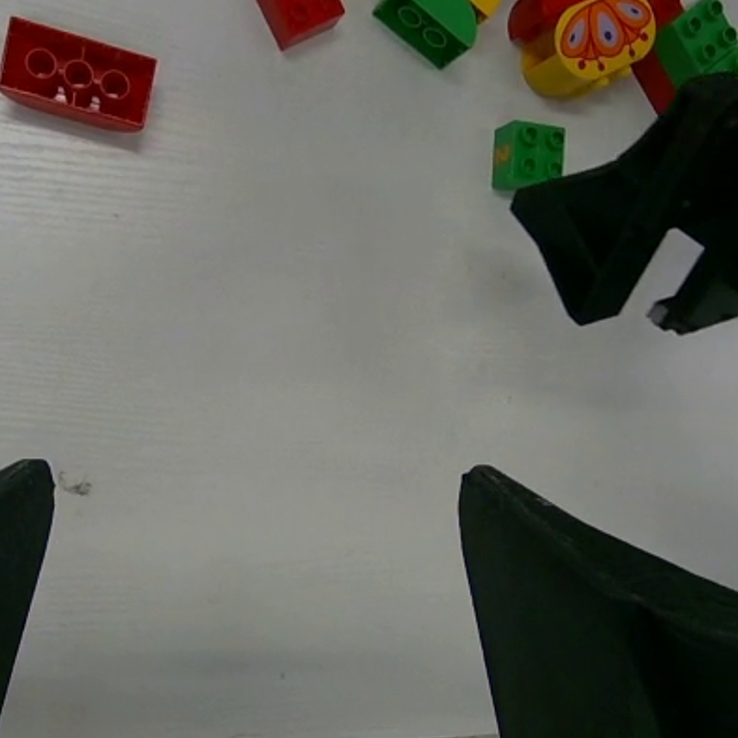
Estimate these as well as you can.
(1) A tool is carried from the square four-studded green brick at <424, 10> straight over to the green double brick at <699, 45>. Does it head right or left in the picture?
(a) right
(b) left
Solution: a
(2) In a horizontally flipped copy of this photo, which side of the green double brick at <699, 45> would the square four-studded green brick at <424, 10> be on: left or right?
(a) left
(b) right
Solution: b
